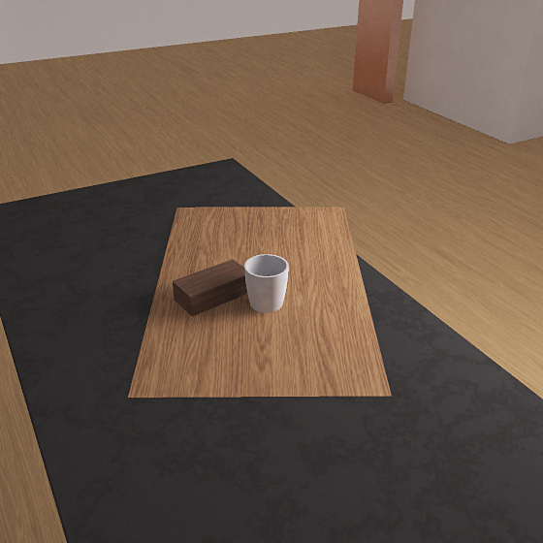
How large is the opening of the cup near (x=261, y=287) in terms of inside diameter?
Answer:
6 cm
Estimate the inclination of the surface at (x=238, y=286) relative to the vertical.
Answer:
0°
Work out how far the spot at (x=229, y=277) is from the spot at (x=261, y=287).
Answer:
7 cm
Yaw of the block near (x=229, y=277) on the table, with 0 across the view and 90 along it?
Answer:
37°
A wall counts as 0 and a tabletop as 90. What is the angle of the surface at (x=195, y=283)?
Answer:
90°
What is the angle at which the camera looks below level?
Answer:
32°
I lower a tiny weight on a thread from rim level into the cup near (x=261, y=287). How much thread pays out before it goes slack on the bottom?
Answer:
7 cm
